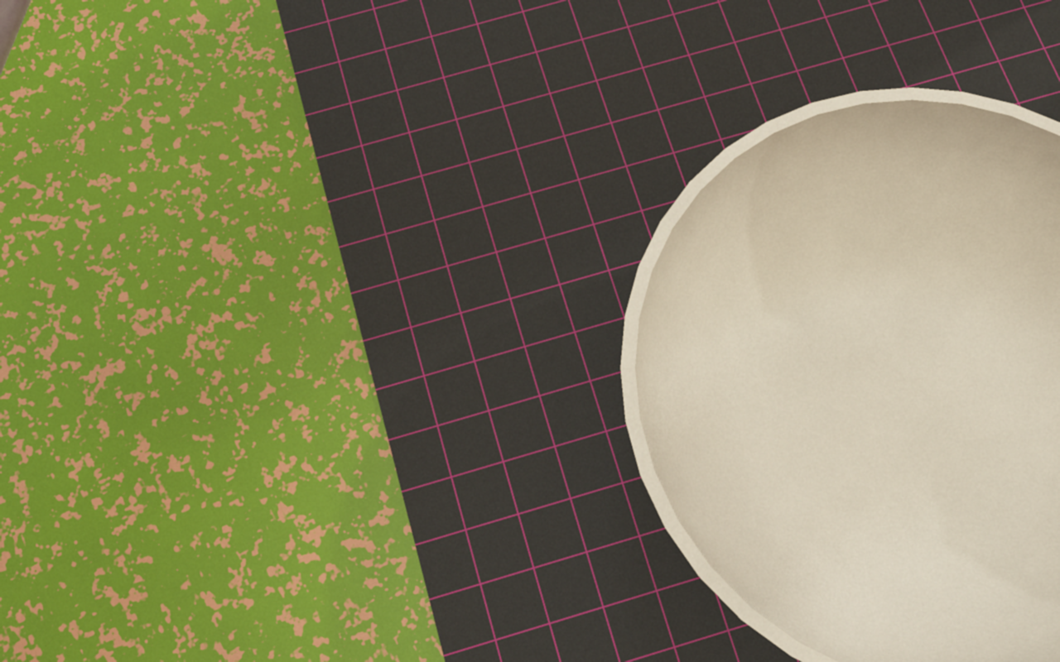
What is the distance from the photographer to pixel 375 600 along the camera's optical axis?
0.742ft

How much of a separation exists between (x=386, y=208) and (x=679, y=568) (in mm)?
117

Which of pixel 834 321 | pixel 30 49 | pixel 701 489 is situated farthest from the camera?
pixel 30 49

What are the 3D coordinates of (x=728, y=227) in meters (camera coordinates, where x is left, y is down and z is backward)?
(-0.047, -0.025, -0.227)

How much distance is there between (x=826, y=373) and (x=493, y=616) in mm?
99

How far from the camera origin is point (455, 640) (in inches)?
8.77

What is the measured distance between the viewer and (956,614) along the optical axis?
209 mm

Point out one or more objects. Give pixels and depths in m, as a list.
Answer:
- bowl [863,378]: 0.232 m

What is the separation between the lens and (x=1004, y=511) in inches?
8.76

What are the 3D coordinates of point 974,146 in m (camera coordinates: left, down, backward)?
(-0.103, -0.043, -0.223)

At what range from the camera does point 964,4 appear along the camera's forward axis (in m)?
0.262

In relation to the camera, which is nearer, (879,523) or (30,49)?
(879,523)

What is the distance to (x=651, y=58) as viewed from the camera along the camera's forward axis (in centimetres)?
26.0

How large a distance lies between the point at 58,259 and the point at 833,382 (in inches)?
7.86

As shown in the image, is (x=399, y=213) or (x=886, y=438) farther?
(x=399, y=213)

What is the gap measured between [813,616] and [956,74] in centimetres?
15.0

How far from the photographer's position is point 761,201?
228 millimetres

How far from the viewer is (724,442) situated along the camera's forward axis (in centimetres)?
22.6
